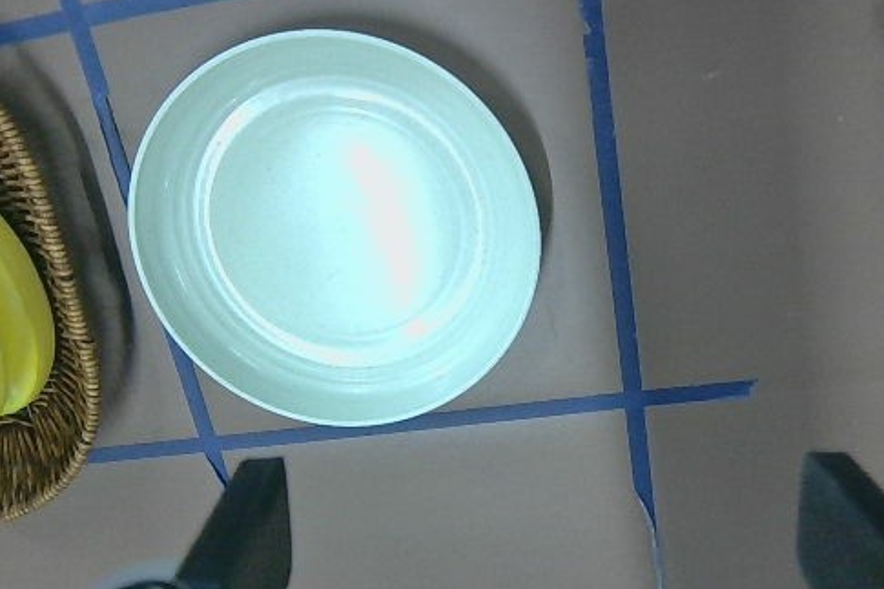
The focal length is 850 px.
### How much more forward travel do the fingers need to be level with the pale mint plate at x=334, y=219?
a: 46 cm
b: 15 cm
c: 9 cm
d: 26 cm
d: 26 cm

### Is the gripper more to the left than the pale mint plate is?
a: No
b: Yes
a: No

